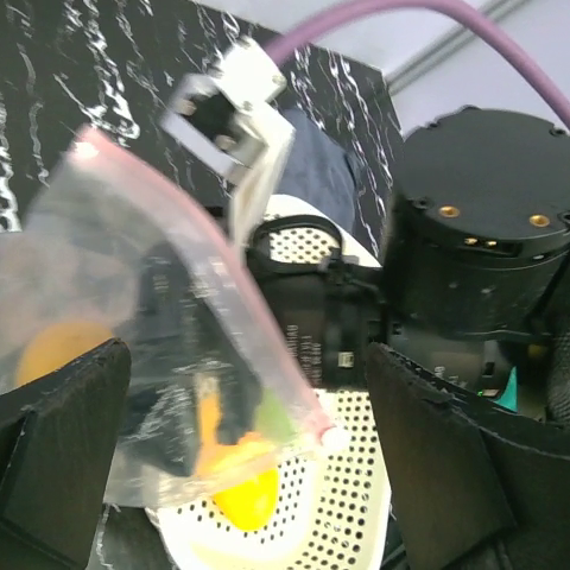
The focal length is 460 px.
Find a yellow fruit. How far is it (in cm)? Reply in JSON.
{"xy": [247, 504], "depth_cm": 38.6}
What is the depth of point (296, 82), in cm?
69.5
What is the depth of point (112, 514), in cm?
36.5
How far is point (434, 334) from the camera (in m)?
0.16
